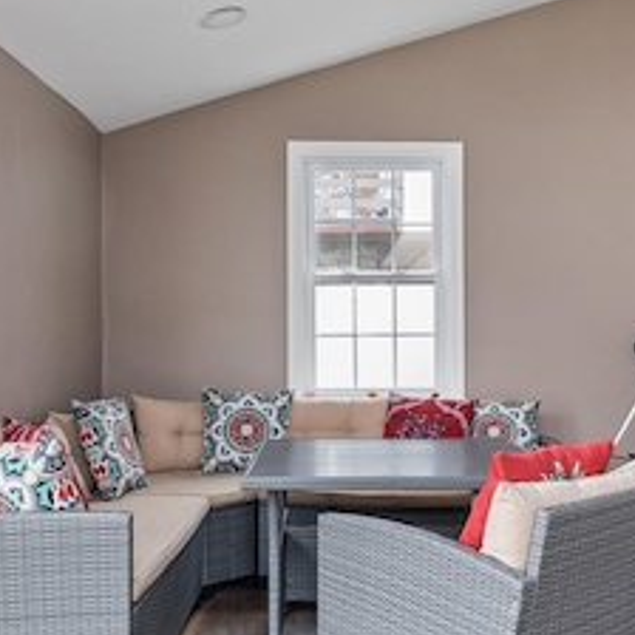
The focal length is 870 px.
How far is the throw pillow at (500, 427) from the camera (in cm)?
421.1
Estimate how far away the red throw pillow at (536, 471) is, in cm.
211.9
